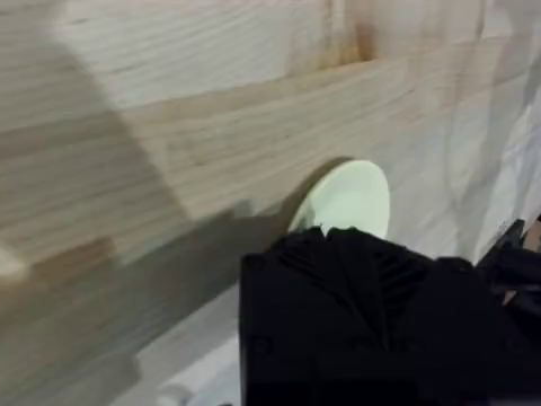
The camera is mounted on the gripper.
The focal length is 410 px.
How far into the scene is the point at <92, 149>, counting from the camera?
=> 12.1 centimeters
Estimate the real-world distance between the point at <19, 334> and the point at <142, 45>.
=> 9.7 centimeters
How far is the point at <30, 203> away from the point at <205, 245>?
=> 7.5 centimeters
Report the depth value at the point at <205, 245>.
=> 17.1 centimeters
